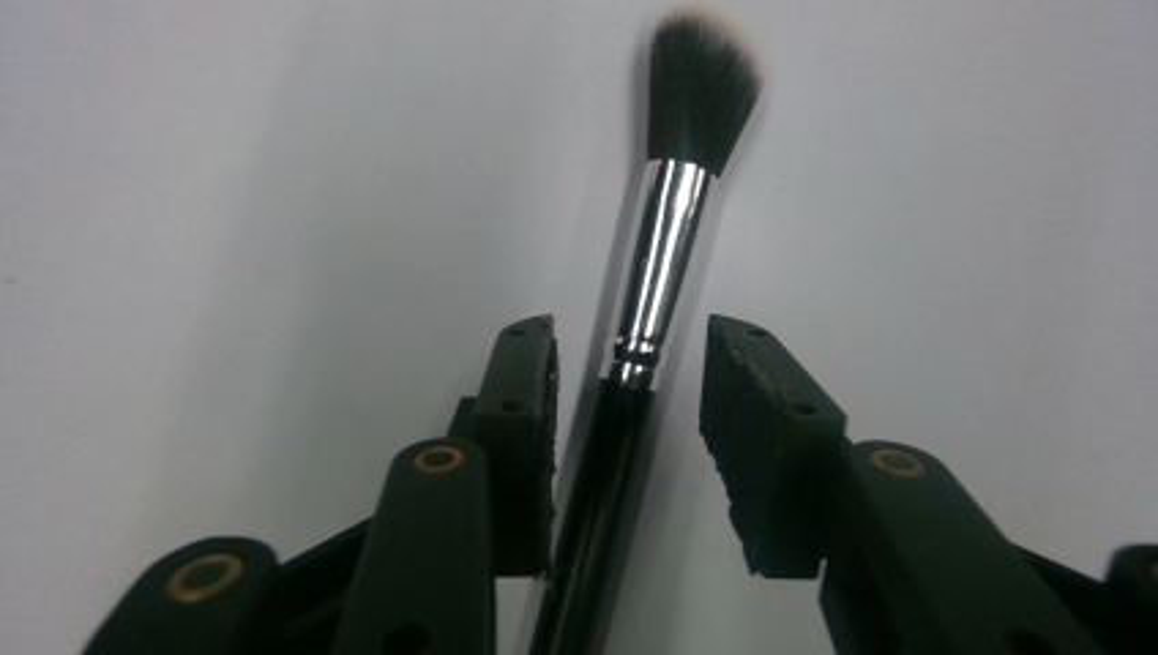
the brush ferrule est. width ... 1.1cm.
the brush ferrule actual length ... 4.8cm.
the mascara brush at (705, 77) / the brush ferrule at (678, 178) distance ... 2.3cm.
